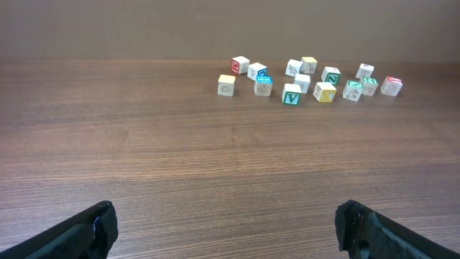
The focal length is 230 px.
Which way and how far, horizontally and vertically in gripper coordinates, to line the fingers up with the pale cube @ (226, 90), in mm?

Move 8 mm left and 60 mm down.

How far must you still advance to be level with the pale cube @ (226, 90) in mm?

The pale cube @ (226, 90): 375 mm.

